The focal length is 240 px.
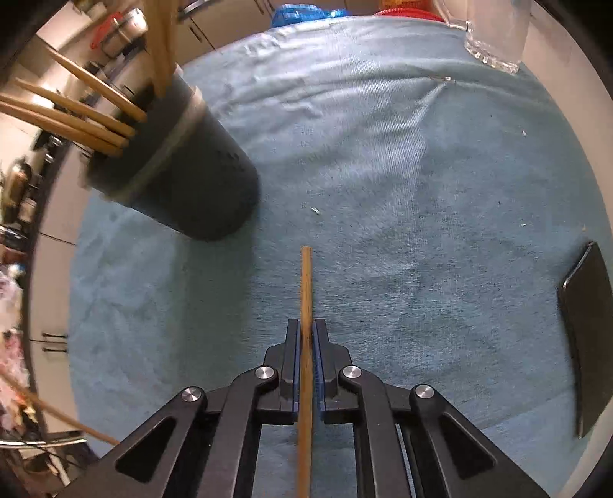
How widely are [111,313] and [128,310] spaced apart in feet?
0.124

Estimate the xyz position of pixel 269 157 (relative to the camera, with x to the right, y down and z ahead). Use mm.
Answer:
(-25, -82, 165)

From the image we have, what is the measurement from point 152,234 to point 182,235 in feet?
0.144

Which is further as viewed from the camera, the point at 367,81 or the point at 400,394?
the point at 367,81

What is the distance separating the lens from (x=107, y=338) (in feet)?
0.603

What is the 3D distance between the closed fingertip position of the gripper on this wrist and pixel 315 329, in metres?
0.018

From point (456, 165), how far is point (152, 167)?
0.176 m

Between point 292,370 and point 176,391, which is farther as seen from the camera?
point 176,391

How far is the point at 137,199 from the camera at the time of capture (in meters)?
0.091

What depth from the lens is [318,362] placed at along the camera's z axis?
9.0cm

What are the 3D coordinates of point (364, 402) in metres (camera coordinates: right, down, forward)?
(0.020, 0.045, 0.066)

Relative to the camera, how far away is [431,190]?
0.126 m

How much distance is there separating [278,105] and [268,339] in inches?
7.59

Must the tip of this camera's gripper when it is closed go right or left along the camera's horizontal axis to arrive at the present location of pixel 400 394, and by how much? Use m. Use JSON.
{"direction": "right", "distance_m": 0.035}

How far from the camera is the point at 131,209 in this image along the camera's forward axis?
0.682 feet

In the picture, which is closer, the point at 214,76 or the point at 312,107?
the point at 312,107

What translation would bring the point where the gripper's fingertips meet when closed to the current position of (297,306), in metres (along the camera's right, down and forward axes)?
(-0.004, -0.012, 0.007)

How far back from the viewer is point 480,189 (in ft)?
0.381

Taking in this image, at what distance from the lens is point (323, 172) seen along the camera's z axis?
14.9cm

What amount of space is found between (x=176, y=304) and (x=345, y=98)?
0.706 feet

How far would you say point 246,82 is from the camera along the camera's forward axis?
201 millimetres

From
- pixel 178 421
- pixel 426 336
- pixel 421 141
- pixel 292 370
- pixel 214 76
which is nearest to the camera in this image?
pixel 178 421

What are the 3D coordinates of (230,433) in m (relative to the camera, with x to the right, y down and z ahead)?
(-0.020, 0.048, 0.052)

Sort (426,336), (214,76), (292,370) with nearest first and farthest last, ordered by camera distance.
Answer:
(292,370), (426,336), (214,76)

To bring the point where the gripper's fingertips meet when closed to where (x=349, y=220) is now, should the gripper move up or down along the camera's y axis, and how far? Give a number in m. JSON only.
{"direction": "up", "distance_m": 0.063}

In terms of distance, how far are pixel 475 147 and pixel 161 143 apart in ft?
0.638

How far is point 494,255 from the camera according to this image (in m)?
0.107
